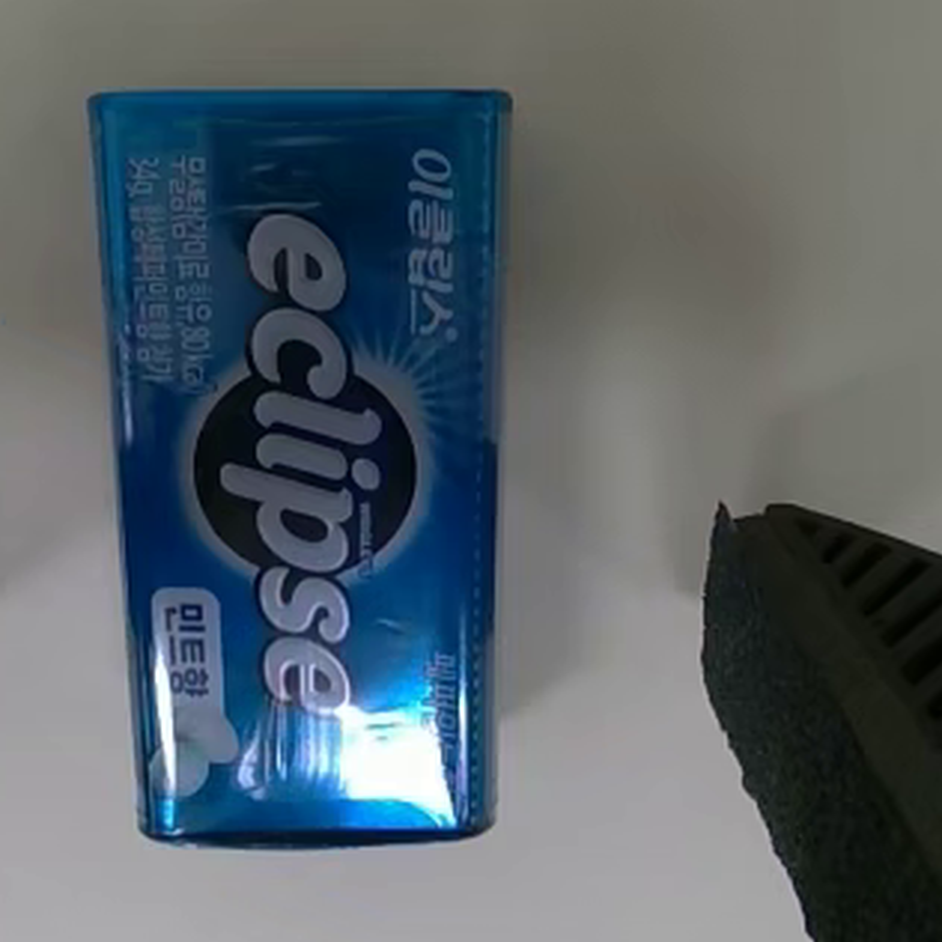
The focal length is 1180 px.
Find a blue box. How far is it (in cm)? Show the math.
Location: (299, 236)
Edge pixels: (299, 94), (307, 846)
Size in pixels = √((307 − 299)² + (846 − 94)²) = 752 px
True size ≈ 7.5 cm
Depth = focal length × true size ÷ size in pixels = 1180 × 7.5 ÷ 752 = 11.8 cm
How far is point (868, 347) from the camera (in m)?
0.136
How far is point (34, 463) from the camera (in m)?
0.137
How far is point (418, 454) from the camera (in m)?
0.113
